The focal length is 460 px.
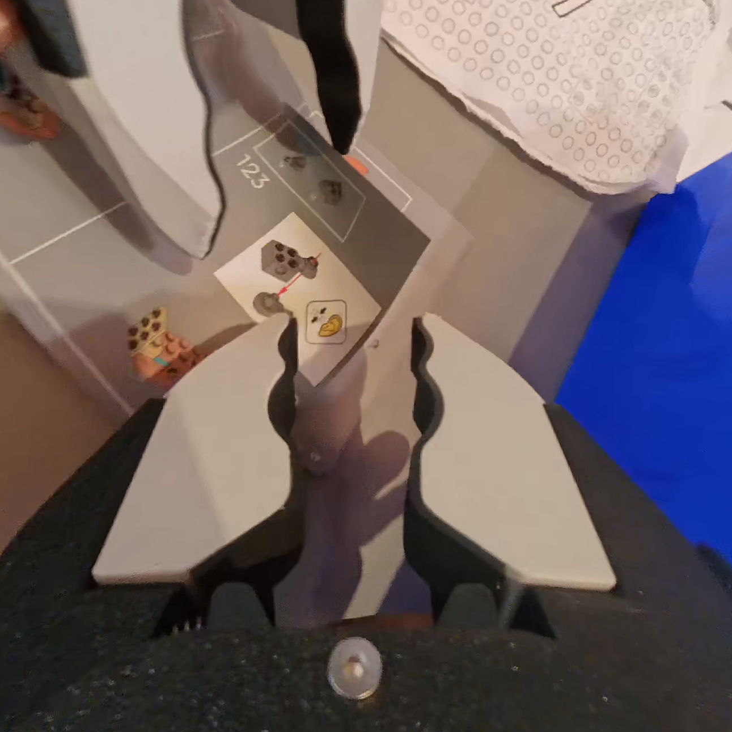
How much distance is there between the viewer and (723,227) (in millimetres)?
187

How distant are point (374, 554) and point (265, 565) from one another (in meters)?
0.116

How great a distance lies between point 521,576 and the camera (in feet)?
0.211

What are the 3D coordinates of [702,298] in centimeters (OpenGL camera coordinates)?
(12.4, 2.5, -17.2)

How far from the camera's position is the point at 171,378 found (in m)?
0.157

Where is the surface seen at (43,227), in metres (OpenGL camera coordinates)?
(-0.102, 0.044, -0.140)

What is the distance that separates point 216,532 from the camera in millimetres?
68

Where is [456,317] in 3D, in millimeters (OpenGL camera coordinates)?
(40, 22, -204)

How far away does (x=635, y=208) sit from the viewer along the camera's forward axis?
0.256m

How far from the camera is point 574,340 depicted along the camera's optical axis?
22.8 centimetres

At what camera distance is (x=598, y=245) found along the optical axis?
0.794 feet

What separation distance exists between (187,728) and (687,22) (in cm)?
34.2

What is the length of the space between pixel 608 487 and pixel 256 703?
6.2 cm

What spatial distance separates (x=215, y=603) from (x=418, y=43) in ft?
0.769

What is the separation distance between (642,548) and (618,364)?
14.0 cm

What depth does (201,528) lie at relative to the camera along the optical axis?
0.068 metres

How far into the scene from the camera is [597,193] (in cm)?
23.3

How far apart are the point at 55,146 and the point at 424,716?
0.583 feet
